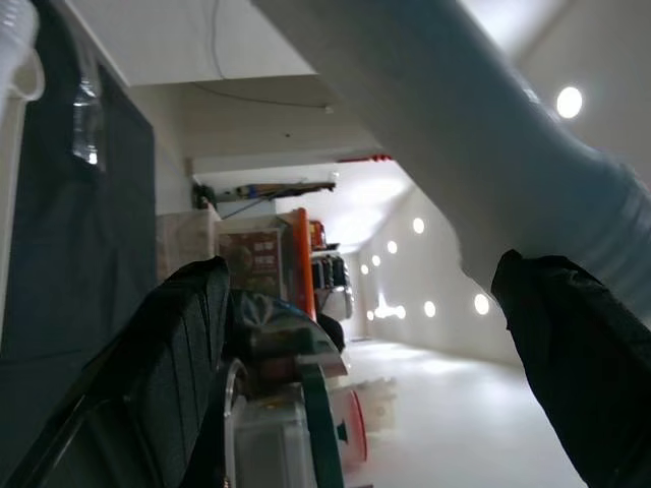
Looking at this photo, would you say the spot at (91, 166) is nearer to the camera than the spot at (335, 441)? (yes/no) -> yes
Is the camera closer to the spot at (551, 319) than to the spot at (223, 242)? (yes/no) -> yes
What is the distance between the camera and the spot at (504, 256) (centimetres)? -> roughly 9.4 centimetres
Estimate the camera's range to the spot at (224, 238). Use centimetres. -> roughly 119.9 centimetres
